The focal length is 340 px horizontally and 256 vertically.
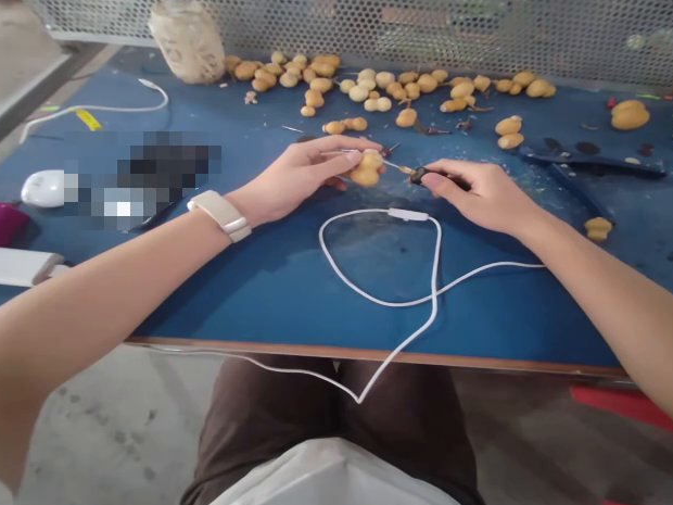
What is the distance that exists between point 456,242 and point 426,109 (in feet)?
0.973

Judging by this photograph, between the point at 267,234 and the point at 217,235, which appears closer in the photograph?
the point at 217,235

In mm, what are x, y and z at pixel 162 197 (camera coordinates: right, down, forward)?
(-195, -82, 370)

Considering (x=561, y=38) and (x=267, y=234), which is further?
(x=561, y=38)

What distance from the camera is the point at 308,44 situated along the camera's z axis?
0.500 meters

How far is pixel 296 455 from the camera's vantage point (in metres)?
0.467

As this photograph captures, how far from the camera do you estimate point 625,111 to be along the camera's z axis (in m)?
0.473

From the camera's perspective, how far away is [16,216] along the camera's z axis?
0.329 m

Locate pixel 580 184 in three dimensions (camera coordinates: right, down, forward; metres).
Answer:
(0.315, -0.117, 0.427)

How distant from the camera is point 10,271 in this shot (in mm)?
299

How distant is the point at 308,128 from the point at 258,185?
208 millimetres

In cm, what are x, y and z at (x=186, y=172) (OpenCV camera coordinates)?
(-18.0, -12.8, 39.2)

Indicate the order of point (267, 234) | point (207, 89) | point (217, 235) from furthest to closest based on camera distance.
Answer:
point (207, 89), point (267, 234), point (217, 235)

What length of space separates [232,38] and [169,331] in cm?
58.2

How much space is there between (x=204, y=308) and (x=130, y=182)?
21.9 centimetres

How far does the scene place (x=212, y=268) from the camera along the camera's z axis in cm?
33.5

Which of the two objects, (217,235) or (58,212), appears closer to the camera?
(217,235)

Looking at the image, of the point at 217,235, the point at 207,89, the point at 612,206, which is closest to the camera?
the point at 217,235

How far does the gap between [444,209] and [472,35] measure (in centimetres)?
43.0

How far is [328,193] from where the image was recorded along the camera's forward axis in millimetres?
387

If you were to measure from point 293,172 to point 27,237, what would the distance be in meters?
0.288

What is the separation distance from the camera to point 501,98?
1.678 ft

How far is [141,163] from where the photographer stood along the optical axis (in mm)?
394
